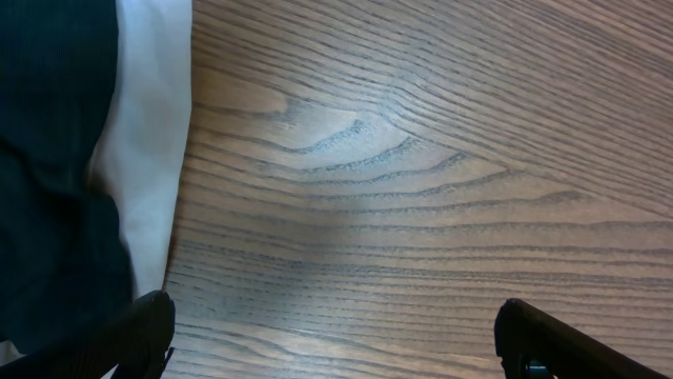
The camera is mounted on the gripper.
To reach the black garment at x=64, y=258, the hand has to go left.
